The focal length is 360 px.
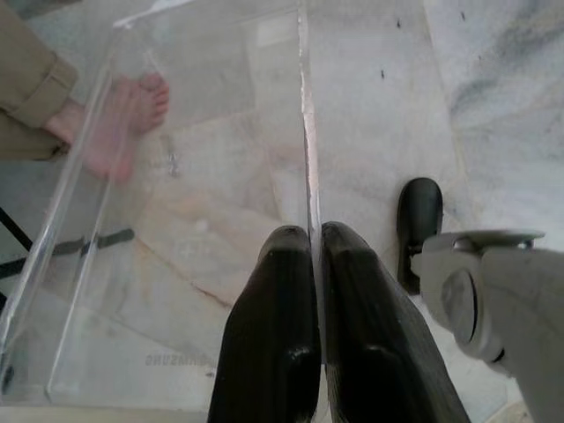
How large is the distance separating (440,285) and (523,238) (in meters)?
0.081

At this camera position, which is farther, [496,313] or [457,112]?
[457,112]

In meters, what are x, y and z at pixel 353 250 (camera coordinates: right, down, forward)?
(0.014, 0.008, 0.076)

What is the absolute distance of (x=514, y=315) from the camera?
22.4 centimetres

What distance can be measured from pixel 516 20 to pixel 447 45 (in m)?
0.117

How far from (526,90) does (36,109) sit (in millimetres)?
775

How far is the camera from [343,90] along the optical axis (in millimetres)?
663

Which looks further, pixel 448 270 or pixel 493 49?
pixel 493 49

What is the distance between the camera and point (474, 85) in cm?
62.3

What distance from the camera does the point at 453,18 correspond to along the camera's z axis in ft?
2.075

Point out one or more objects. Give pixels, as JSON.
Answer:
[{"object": "clear plastic box", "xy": [176, 176]}]

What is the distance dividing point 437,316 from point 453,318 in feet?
0.141

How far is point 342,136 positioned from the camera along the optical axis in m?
0.663

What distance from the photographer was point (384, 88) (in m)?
0.650

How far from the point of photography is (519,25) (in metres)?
0.614

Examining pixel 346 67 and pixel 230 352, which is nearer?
pixel 230 352

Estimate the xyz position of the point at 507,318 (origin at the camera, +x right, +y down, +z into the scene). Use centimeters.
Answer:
(14.3, 6.8, 23.0)

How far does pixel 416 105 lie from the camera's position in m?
0.640
